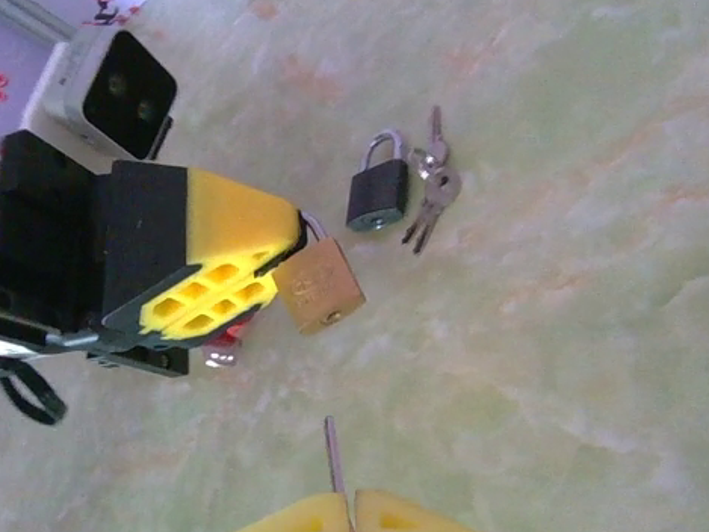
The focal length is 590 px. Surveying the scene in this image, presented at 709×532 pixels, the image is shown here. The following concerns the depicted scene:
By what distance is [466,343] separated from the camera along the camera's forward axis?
0.753ft

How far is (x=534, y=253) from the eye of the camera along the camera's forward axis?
0.735ft

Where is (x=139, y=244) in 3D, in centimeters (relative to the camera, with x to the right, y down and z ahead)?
(-7.1, -0.7, 19.2)

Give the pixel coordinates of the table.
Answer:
[638, 231]

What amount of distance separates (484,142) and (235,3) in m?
0.366

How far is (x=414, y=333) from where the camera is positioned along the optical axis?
249 millimetres

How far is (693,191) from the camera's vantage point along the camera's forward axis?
0.192 m

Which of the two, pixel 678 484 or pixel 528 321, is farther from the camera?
pixel 528 321

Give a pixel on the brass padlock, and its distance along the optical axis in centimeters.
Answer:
(319, 287), 19.1 centimeters

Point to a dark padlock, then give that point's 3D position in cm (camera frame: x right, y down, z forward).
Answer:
(377, 195), at (1.1, -3.3, 28.0)

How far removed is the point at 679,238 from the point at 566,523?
9.7 centimetres

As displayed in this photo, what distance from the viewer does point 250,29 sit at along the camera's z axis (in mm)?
491

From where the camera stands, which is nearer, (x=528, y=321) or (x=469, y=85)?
(x=528, y=321)

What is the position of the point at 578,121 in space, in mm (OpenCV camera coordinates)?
(87, -56, 233)

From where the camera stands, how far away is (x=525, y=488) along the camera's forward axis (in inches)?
7.55

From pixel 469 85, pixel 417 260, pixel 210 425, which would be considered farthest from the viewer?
pixel 210 425

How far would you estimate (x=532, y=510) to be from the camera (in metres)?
0.187

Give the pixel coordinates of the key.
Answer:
(330, 451)

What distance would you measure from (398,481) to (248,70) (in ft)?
1.140

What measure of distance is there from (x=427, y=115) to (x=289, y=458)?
0.589 feet

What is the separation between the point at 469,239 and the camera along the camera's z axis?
0.248 meters
